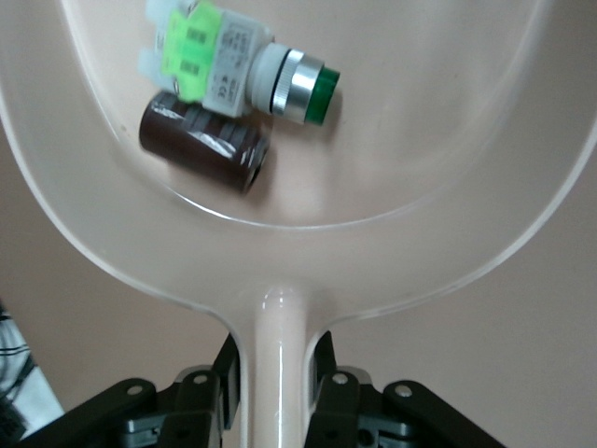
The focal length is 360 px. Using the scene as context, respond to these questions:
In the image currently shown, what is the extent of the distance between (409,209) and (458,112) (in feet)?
0.169

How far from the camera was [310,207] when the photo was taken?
19.4 centimetres

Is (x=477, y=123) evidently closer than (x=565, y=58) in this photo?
No

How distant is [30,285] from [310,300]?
1.335 ft

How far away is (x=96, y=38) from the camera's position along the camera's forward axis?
16.6 centimetres

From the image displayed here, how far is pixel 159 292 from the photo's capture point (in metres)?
0.144

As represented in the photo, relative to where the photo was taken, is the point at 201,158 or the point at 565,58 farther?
the point at 201,158

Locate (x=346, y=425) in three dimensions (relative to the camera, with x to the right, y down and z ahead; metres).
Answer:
(0.011, 0.049, 0.089)

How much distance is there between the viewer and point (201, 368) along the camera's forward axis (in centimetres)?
12.6

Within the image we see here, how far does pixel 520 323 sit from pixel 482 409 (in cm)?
14.5

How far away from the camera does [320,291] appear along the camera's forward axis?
159mm

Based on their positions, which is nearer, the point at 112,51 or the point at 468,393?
the point at 112,51

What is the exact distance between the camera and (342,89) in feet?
0.596

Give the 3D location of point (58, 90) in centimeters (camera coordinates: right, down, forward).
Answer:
(-10.5, -5.9, 15.4)

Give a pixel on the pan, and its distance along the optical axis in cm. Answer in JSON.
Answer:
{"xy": [420, 141], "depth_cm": 18.1}

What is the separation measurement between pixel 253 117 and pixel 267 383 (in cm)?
12.8

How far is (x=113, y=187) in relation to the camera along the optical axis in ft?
0.545

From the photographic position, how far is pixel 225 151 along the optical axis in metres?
0.176

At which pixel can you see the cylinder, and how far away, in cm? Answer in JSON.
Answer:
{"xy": [205, 144], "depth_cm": 17.5}
